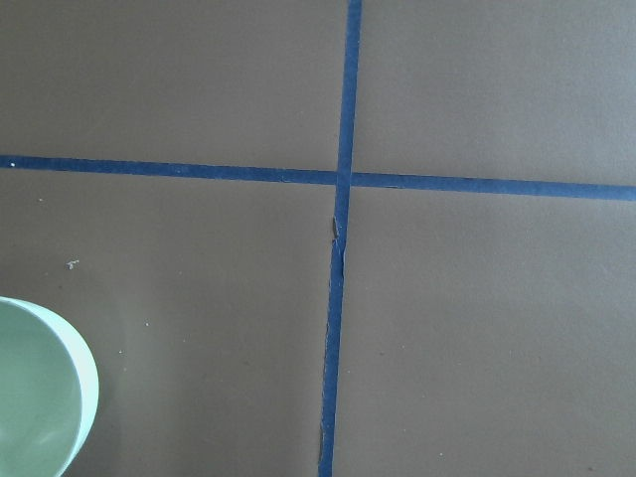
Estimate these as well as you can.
Distance of the point at (572, 251) from the lens (millimeters)? Answer in JSON. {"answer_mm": 327}
How far does the point at (350, 130) sit from the point at (572, 251) (millimeters)? Answer in JSON. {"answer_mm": 181}
Please tell me the depth of the point at (305, 204) as seen from the camera. I need it in millimeters. Answer in JSON. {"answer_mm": 338}
What's the distance to the point at (8, 224) from the camera position (millimeters)? Answer in JSON. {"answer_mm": 351}
how far apart the point at (439, 314) and the point at (63, 457)
I need it in millimeters. Answer in JSON. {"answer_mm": 279}
